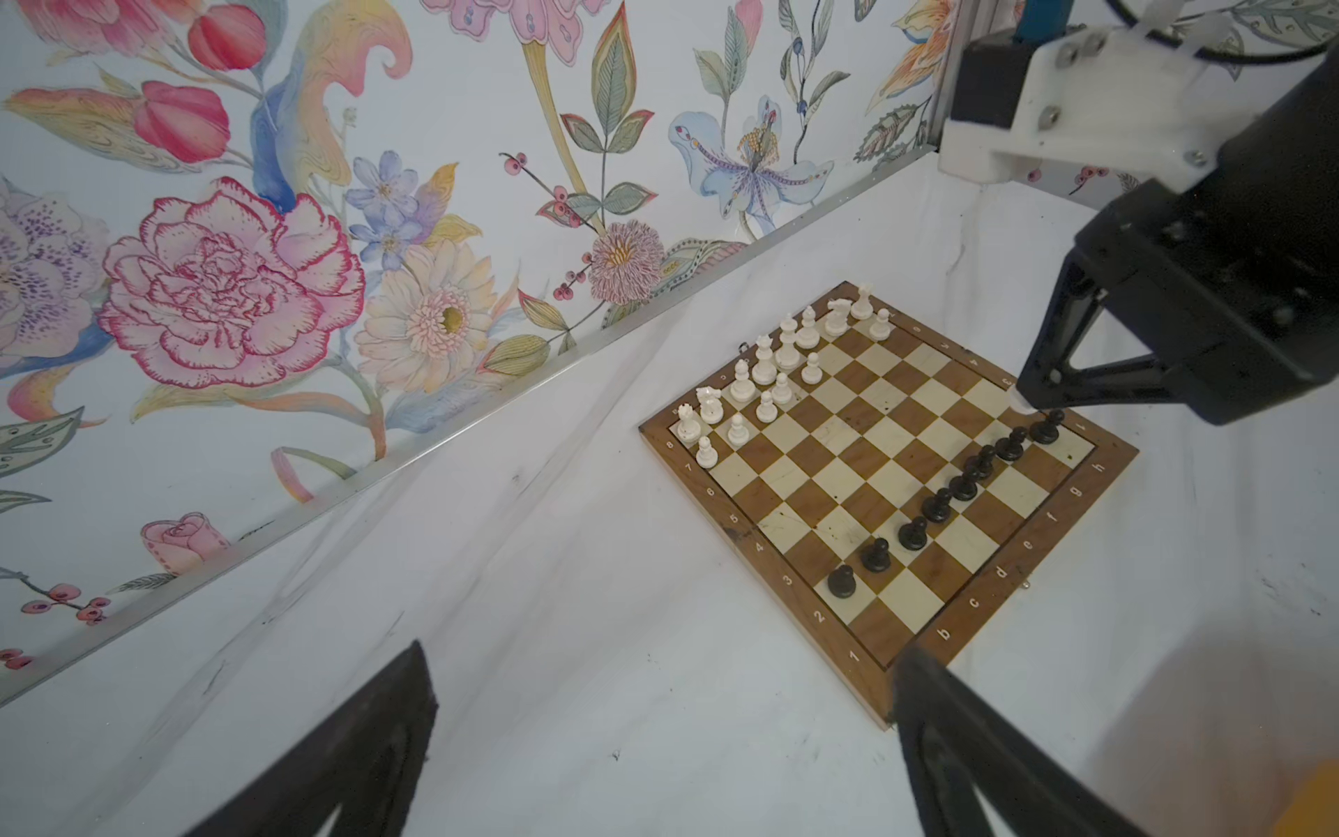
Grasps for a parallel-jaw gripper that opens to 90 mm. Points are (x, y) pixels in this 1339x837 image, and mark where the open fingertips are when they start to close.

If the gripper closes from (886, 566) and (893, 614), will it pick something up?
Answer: No

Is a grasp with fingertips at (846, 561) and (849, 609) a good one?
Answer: Yes

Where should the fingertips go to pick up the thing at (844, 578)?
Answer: [[833, 612], [848, 557]]

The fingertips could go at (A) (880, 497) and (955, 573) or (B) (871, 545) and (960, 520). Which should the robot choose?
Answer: A

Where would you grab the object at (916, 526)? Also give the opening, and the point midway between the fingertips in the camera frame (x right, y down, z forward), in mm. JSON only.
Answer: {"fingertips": [[886, 538], [941, 531]], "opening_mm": 33, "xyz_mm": [154, 73, 289]}

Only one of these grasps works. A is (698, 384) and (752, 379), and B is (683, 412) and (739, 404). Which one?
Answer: B

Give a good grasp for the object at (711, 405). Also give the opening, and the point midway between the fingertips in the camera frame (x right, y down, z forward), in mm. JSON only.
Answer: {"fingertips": [[683, 416], [740, 407]], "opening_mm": 44, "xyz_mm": [38, 3, 368]}

